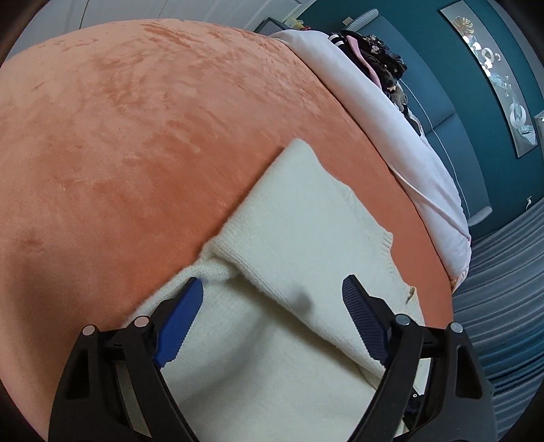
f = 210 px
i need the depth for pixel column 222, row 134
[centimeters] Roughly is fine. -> 18 centimeters
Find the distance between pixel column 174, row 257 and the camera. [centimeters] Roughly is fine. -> 12 centimeters
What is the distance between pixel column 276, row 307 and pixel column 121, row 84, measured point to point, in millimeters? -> 232 millimeters
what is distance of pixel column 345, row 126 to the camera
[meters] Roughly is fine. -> 0.48 meters
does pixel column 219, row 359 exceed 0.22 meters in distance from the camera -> No
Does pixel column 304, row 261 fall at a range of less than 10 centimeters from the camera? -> No
